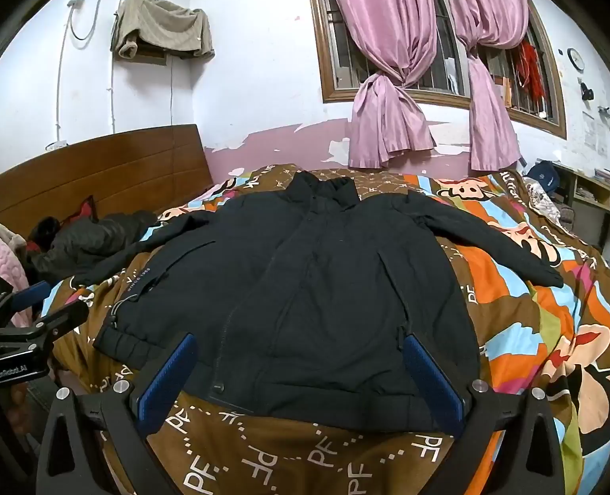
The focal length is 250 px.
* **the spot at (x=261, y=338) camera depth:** 24 centimetres
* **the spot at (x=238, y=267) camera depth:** 36 centimetres
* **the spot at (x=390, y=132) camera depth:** 115 centimetres
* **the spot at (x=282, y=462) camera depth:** 14 centimetres
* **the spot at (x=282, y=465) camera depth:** 13 centimetres
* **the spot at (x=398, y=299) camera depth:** 28 centimetres
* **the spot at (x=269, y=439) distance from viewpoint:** 16 centimetres
